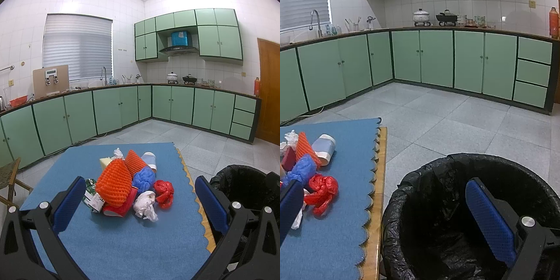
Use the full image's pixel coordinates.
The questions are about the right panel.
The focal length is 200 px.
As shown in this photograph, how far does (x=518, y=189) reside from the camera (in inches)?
15.81

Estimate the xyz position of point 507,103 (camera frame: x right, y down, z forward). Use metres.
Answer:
(0.996, -0.380, 2.079)

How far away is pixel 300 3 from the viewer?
171.1 centimetres

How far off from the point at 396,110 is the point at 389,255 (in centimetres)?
180.4

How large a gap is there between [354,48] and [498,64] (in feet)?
5.34

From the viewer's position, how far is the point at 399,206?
1.054ft

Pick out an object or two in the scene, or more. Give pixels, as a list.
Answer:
- black-lined trash bin [450, 276]

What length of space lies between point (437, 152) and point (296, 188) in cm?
129.4

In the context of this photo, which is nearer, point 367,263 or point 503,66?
point 367,263

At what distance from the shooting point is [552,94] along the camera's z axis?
172.7 centimetres

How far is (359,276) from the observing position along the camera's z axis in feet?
0.76

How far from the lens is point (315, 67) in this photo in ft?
5.70

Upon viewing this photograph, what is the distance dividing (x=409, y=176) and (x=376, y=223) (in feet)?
0.34

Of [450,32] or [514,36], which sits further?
[450,32]

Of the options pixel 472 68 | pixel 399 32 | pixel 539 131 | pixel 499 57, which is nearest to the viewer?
pixel 539 131

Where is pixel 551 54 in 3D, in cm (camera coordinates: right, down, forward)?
(134.3, -77.9, 154.5)

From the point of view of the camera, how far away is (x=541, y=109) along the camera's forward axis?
73.62 inches

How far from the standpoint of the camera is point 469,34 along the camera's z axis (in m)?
1.93
